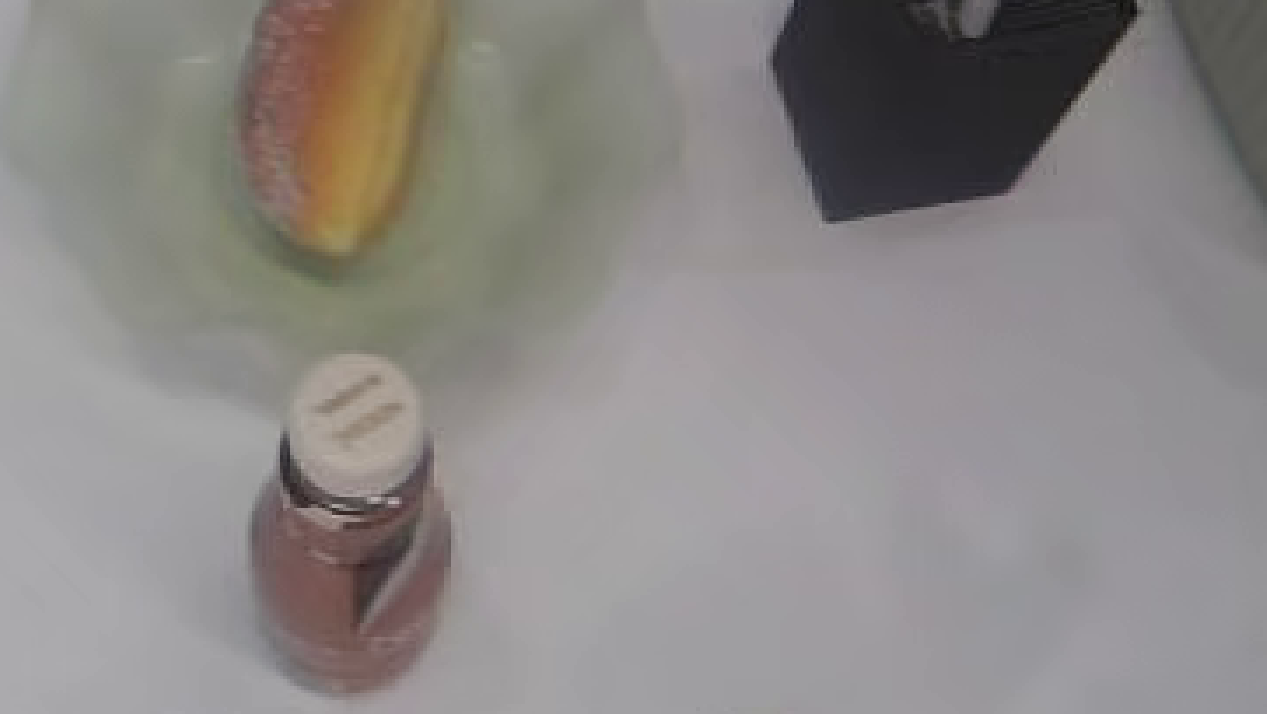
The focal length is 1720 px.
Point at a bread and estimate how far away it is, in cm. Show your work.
Location: (348, 36)
Edge pixels: (242, 77), (416, 117)
Size in the image = √((416 - 242)² + (117 - 77)²) = 179 px
True size ≈ 5.8 cm
Distance from the camera = focal length × true size / size in the image = 1720 × 5.8 / 179 = 55.7 cm
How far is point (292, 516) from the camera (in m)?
0.42
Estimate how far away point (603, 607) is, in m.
0.55
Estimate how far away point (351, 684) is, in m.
0.52
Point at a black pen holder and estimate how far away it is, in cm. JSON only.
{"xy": [908, 113], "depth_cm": 54.7}
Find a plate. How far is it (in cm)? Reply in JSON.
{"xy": [551, 131], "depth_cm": 60.0}
